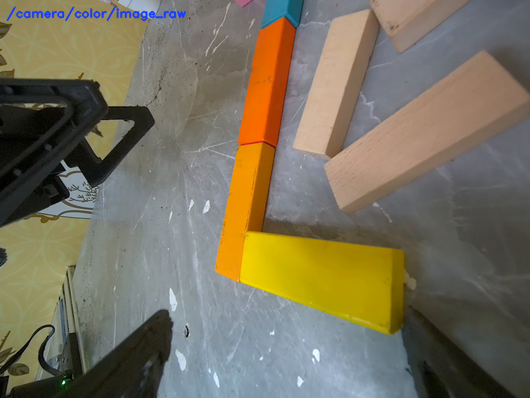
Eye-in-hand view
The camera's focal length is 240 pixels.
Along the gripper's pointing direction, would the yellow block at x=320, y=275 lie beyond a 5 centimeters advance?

No.

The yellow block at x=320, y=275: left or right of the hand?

right

